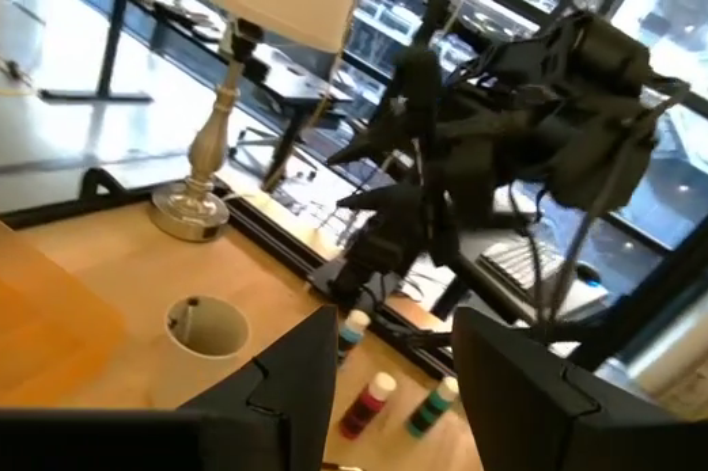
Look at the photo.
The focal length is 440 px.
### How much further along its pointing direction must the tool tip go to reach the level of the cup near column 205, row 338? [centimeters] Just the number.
32

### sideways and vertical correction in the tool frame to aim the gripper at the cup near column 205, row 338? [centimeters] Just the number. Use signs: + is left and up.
17, -20

